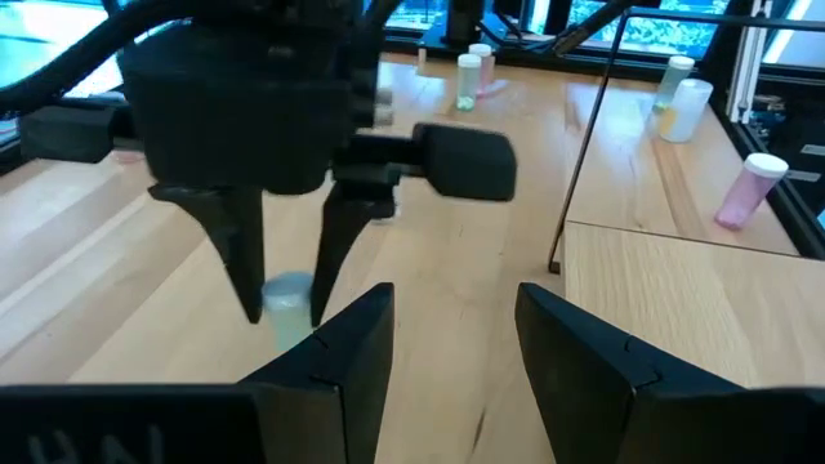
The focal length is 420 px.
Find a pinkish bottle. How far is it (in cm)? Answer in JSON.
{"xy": [766, 168], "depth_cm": 32.0}
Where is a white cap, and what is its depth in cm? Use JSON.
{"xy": [468, 59], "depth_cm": 49.1}
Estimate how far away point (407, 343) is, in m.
0.269
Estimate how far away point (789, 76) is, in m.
0.571
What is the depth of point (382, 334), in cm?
8.9
